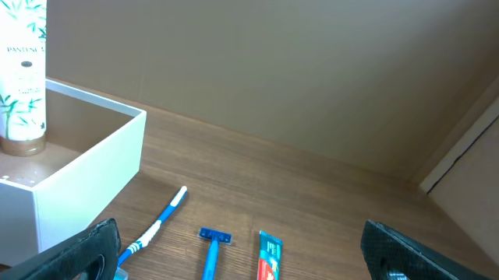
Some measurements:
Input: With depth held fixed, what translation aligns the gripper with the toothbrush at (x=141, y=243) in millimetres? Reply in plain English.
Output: Relative to where the gripper currently aims, the toothbrush at (x=141, y=243) lies 115 mm to the left and 144 mm down.
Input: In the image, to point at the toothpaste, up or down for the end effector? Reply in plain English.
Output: As shown by the wrist cam, the gripper reaches the toothpaste in aim by moving down.
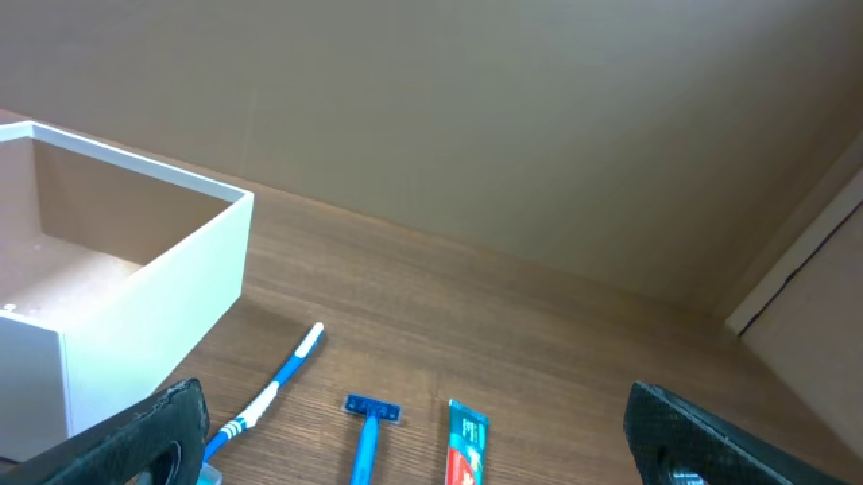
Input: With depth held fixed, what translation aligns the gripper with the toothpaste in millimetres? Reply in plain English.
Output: Relative to where the gripper currently aims, the toothpaste lies 30 mm to the right and 189 mm down.
